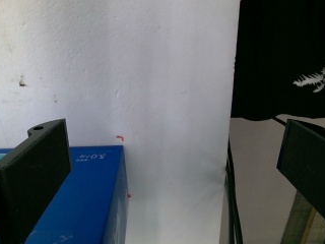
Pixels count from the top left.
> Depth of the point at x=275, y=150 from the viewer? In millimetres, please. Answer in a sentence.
The camera is separated from the point at x=275, y=150 by 1068 mm.
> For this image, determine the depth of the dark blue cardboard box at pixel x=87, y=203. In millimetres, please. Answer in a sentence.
In camera coordinates, the dark blue cardboard box at pixel x=87, y=203 has a depth of 193 mm.
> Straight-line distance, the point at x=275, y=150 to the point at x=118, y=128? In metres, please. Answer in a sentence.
The point at x=275, y=150 and the point at x=118, y=128 are 0.990 m apart.
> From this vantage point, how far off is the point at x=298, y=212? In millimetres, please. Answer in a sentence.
The point at x=298, y=212 sits 1234 mm from the camera.
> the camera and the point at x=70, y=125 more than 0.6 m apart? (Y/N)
N
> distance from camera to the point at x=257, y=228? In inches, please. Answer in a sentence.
The distance from the camera to the point at x=257, y=228 is 49.6 in.
